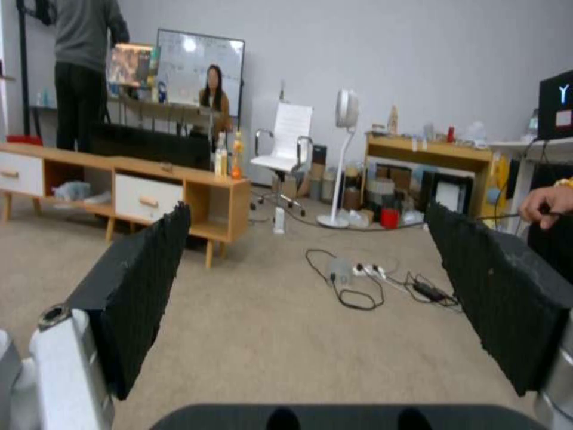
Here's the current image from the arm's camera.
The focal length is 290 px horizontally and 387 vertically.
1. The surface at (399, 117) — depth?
4.66 meters.
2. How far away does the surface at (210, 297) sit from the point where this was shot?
1.42 meters.
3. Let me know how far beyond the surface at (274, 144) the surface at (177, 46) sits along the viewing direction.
1.53 meters.
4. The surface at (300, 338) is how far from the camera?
1.23 meters.
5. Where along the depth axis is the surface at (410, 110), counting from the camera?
4.62 meters.
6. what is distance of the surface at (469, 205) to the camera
3.79 meters.
